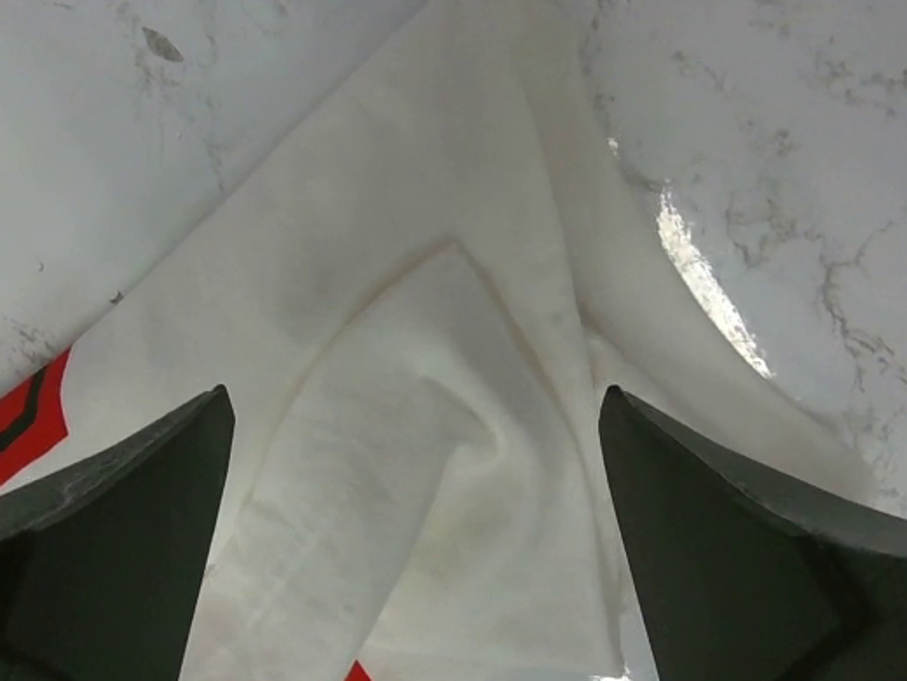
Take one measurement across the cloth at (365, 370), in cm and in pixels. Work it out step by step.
Actual size: about 18.7 cm
Endpoints: (218, 208), (616, 647)
Apparent size = sqrt((616 - 218)^2 + (647 - 208)^2) = 593 px
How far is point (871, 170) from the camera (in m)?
0.173
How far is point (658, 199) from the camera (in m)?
0.184
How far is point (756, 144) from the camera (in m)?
0.176
